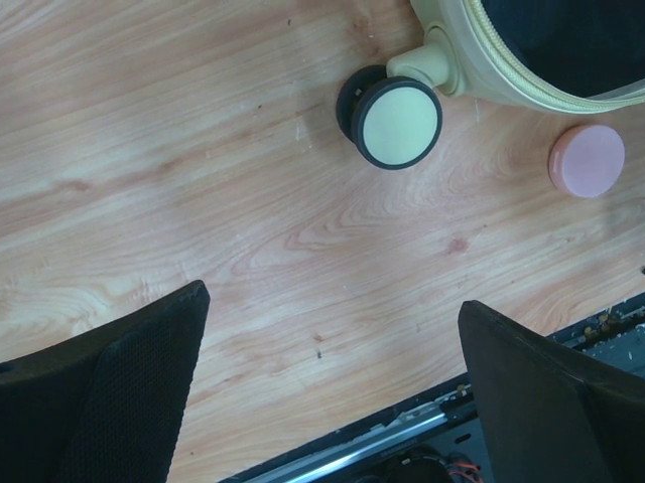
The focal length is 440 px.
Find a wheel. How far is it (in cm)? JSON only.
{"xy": [387, 106], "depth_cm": 24.7}
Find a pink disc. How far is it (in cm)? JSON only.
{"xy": [589, 151], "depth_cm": 32.4}
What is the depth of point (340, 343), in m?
0.34
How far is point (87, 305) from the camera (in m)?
0.30
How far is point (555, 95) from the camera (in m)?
0.20
